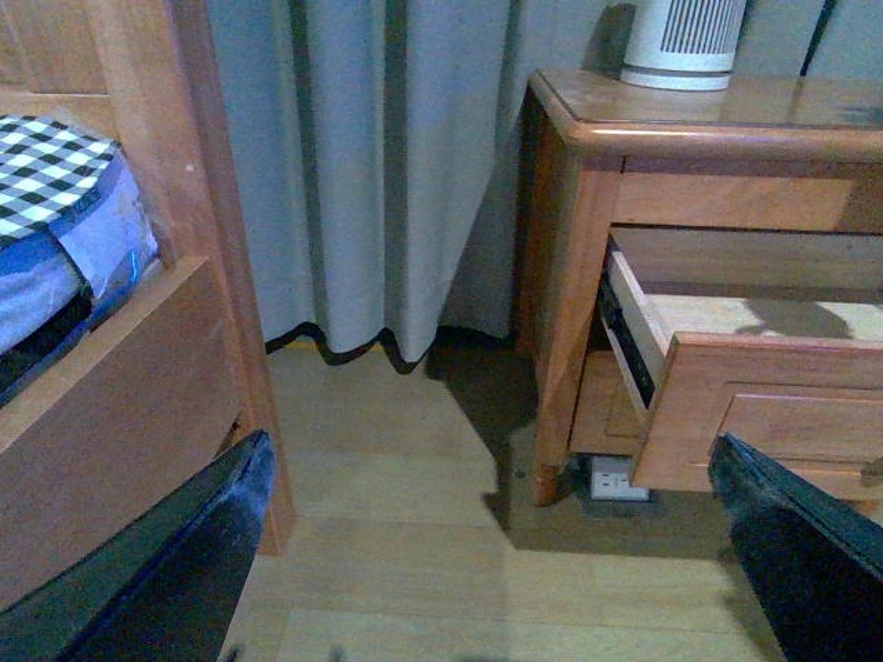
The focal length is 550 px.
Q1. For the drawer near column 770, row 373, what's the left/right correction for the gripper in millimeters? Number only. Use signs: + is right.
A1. 203

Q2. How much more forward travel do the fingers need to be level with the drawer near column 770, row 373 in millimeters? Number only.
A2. 215

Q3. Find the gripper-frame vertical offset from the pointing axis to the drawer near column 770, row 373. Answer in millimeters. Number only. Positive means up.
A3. -125

